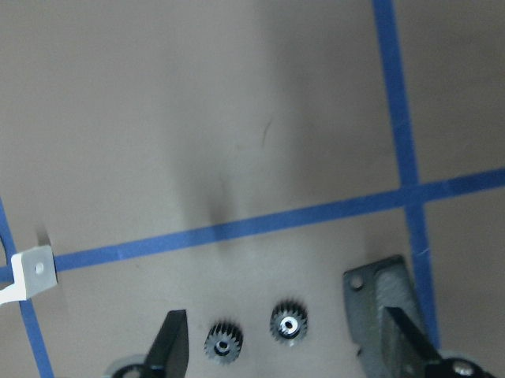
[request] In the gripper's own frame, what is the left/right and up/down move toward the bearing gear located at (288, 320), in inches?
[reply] right 0.3 inches, down 1.4 inches
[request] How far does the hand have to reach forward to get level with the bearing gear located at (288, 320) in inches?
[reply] 2.8 inches
